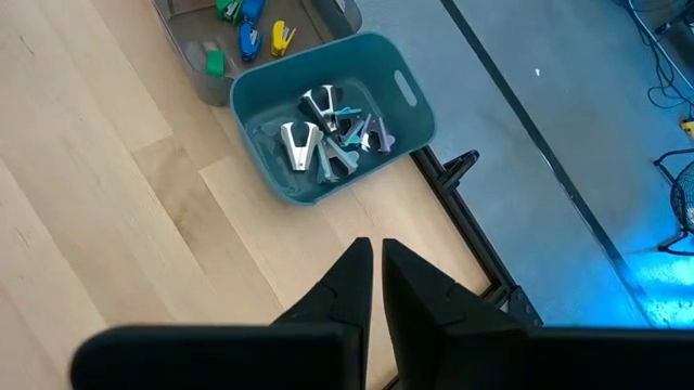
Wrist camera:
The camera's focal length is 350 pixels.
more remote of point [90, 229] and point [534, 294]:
Point [534, 294]
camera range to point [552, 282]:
159.8 centimetres
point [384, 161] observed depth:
42.9 centimetres
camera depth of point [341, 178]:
41.3 centimetres
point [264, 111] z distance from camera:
40.8 centimetres
